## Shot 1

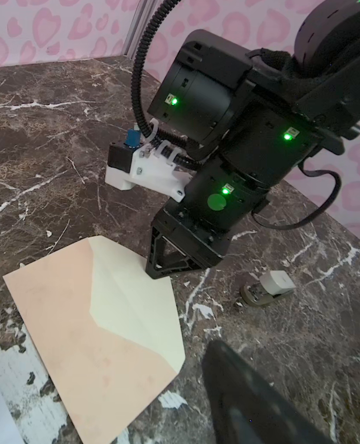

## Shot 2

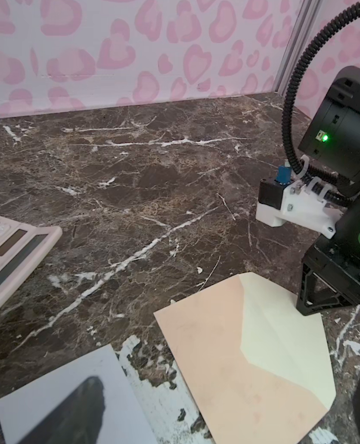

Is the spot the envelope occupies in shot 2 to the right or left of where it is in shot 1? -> right
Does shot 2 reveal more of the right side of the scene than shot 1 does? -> no
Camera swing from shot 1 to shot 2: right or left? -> left
